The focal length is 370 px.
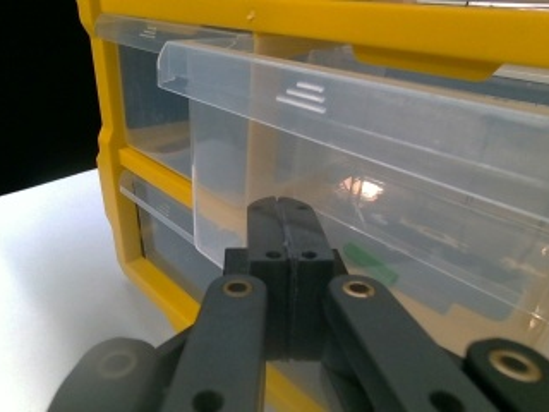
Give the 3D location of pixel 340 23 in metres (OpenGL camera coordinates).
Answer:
(0.020, 0.057, -0.117)

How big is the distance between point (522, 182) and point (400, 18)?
0.202ft

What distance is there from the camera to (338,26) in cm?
11.8

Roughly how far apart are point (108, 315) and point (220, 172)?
0.180 metres

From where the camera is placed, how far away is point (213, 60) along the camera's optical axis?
107mm

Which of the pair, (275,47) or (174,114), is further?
(174,114)

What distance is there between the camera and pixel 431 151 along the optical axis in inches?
2.99

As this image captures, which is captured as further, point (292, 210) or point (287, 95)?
point (292, 210)

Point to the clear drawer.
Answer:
[362, 162]

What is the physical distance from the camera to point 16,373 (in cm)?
22.3

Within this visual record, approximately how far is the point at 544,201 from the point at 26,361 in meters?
0.283

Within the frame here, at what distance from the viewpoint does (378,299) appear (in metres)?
0.072

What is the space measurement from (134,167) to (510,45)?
0.208m

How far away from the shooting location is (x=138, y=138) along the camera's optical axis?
0.758ft

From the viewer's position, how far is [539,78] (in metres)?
0.102

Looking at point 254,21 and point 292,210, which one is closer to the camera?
point 292,210

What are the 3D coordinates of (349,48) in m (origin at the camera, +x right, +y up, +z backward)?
(0.024, 0.052, -0.125)

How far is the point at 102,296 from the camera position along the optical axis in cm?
28.7
